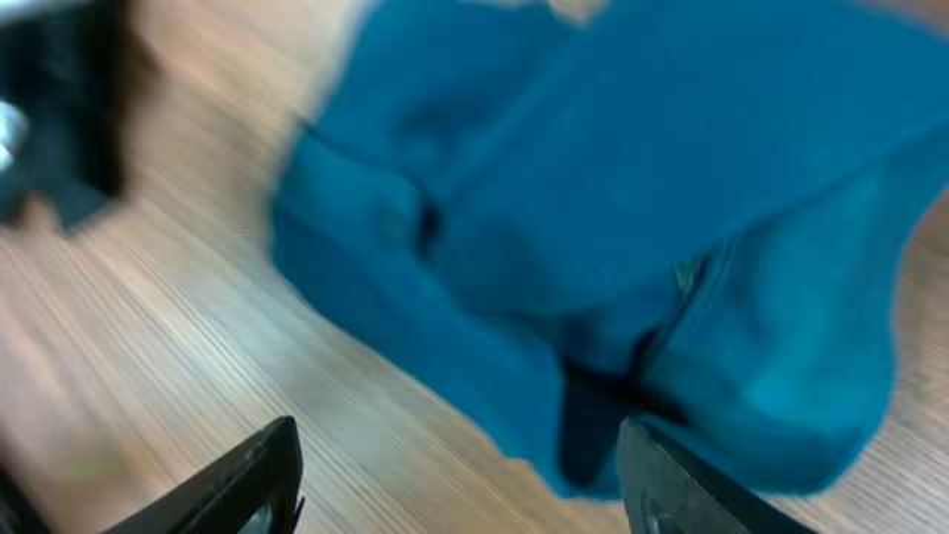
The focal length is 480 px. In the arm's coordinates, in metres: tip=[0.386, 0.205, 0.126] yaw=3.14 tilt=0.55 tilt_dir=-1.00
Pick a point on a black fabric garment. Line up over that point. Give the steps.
Black fabric garment: pixel (57, 49)
Going straight down, the gripper lands at: (543, 367)
Gap right in the image ≈ -0.305 m
Gap up in the image ≈ 0.172 m
Image right, in the arm's axes = (cos(yaw), sin(yaw)) = (cos(3.14), sin(3.14)) = (-1.000, 0.002)
Image up, in the arm's axes = (-sin(yaw), cos(yaw)) = (-0.002, -1.000)
Move = gap right × image right + gap up × image up = -0.305 × (-1.000, 0.002) + 0.172 × (-0.002, -1.000) = (0.305, -0.173) m
Goal = tip + move = (0.386, 0.205) + (0.305, -0.173) = (0.691, 0.032) m
Distance to move = √(0.305² + (-0.173)²) = 0.351 m
Lined up to begin with (within 0.02 m)? 0.351 ≥ 0.02, so no
